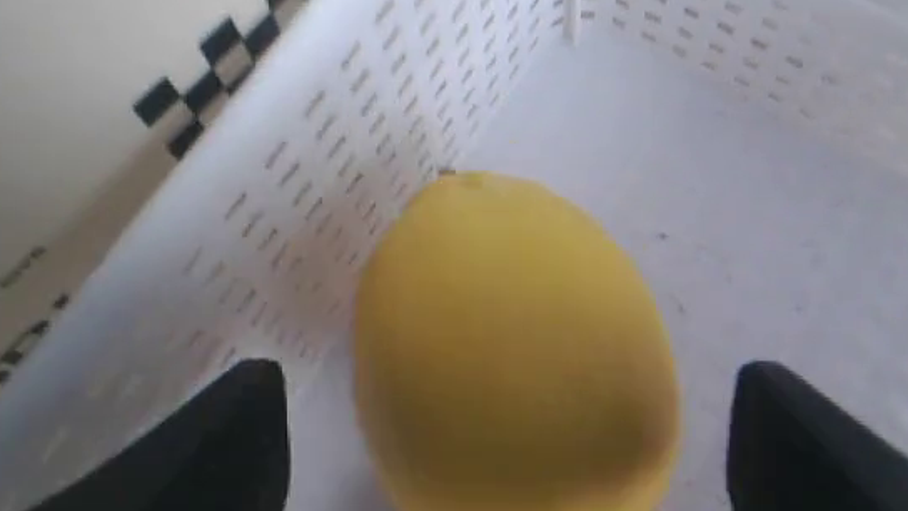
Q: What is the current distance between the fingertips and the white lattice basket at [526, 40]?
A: Approximately 0.11 meters
